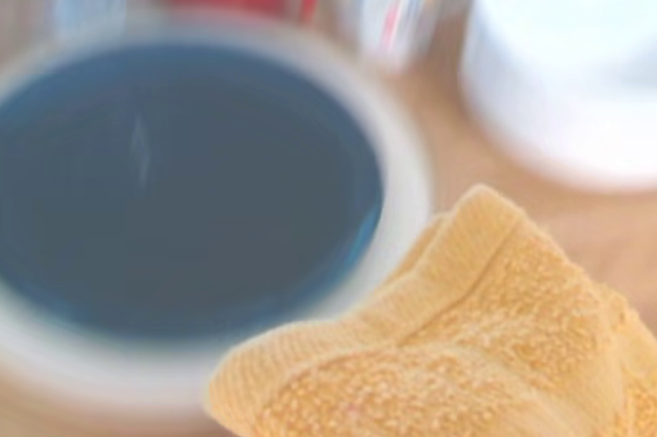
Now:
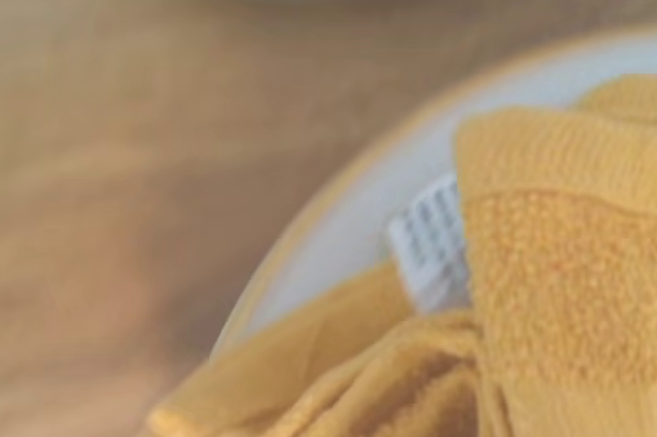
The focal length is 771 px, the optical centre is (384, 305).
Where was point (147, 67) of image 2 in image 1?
out of view
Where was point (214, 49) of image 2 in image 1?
[141, 433]
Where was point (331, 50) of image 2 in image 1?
[216, 428]
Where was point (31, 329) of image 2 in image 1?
out of view
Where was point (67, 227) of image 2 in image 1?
out of view
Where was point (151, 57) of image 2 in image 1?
out of view
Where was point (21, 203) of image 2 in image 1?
out of view
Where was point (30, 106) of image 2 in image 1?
out of view
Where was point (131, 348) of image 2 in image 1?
out of view
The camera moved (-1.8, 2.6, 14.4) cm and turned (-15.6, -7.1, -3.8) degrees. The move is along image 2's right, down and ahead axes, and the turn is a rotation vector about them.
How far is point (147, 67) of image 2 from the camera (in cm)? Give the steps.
Same point in image 1: out of view, so can't triangulate
Depth by eye ≈ 22.0 cm
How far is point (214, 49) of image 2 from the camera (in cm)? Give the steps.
Same point in image 1: (141, 433)
Lens distortion: small
With the camera's turn undone = (141, 433) rotated by (15.6, 7.1, 3.8) degrees = (243, 208)
Disparity in y = 208 − 49 = 159 px
Pixels from centre = 208 − 305 = -97 px
Depth = (focal length × move down − pixels from centre × move ahead) ÷ disparity = (771 × 2.6 − (-97) × 14.4) ÷ 159 = (2004.6 − (-1396.8)) ÷ 159 = 3401.4 ÷ 159 = 21.4 cm
